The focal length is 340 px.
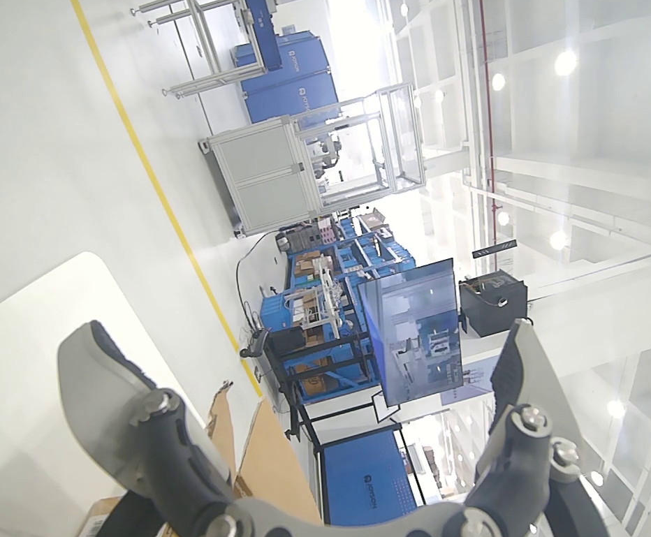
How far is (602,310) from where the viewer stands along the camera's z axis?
371.7 centimetres

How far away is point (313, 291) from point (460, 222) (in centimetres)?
475.1

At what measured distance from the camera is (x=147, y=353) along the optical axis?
1.648 ft

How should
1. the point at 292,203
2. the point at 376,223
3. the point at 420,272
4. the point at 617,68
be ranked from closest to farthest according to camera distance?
the point at 420,272, the point at 292,203, the point at 617,68, the point at 376,223

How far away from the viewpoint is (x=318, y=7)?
7.766 meters

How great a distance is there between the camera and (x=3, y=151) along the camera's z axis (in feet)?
3.529

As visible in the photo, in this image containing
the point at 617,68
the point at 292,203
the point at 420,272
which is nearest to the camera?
the point at 420,272

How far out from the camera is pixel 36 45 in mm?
1367

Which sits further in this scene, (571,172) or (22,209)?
(571,172)

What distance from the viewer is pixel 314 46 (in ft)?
19.264

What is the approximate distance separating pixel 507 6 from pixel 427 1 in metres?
2.288

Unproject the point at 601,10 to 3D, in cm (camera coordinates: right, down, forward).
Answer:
(326.7, -310.8, 379.2)

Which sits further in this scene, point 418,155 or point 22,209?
point 418,155

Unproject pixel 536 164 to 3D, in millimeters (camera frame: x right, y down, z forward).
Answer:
(3460, -1723, 5381)

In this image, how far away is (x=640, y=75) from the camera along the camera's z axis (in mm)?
3524

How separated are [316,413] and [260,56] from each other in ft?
10.462

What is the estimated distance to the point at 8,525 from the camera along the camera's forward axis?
0.242m

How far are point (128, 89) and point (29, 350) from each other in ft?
7.384

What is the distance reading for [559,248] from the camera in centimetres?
514.8

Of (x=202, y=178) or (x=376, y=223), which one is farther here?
(x=376, y=223)

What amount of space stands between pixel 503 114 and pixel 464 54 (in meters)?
1.326

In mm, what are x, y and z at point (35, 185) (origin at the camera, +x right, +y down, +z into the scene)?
(-976, -282, 1173)

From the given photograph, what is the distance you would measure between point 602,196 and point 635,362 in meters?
2.317
